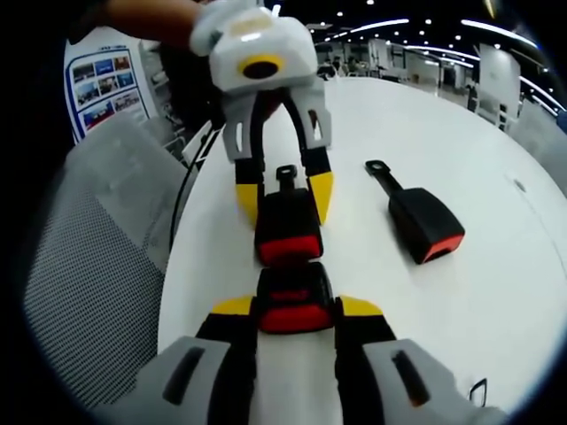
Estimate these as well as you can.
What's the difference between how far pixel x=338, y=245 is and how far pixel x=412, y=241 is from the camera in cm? ~2.8 centimetres
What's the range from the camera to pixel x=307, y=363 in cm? ~9.5 centimetres
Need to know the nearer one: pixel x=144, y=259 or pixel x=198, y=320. pixel x=198, y=320
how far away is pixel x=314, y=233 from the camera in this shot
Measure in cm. ~13.3 centimetres
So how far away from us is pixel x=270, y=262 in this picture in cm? ~13.6 centimetres
